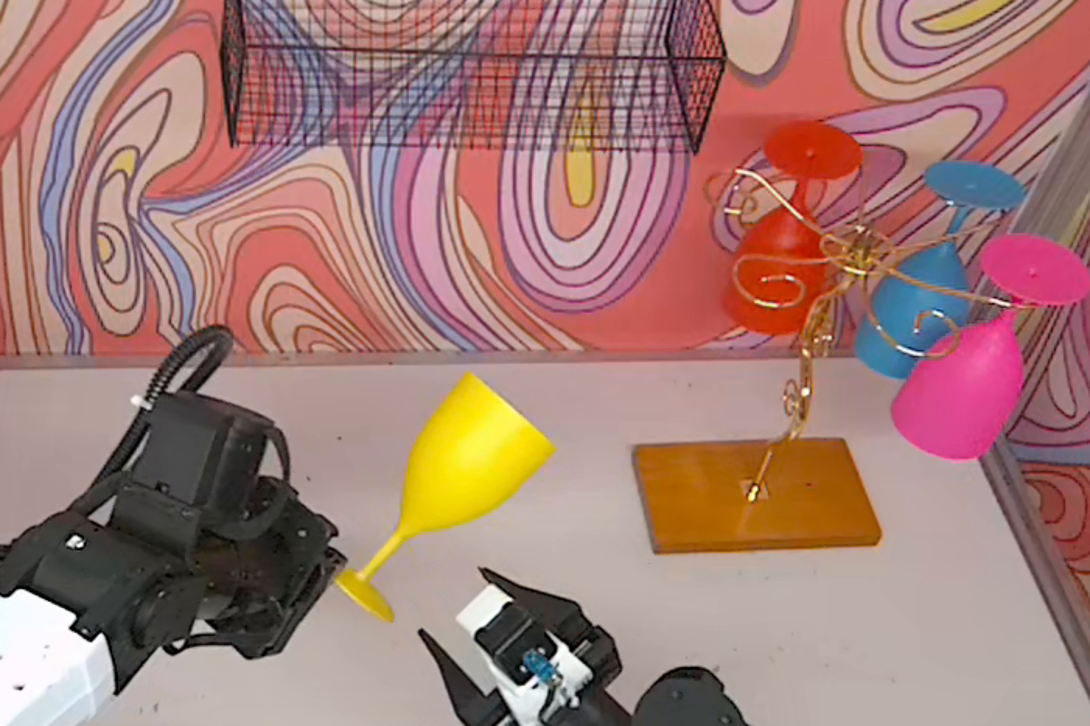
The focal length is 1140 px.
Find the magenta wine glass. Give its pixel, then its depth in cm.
(936, 411), 93.5 cm
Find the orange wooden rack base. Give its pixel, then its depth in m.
(765, 493), 1.103 m
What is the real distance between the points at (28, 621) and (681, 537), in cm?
72.8
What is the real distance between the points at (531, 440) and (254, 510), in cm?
19.0
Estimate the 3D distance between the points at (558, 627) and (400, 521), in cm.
15.2
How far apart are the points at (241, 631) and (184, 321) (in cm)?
60.1
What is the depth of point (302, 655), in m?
0.728
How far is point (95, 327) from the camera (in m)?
1.242
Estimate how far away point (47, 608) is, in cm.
52.7
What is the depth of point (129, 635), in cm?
54.5
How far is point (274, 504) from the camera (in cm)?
71.0
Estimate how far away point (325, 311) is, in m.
1.242
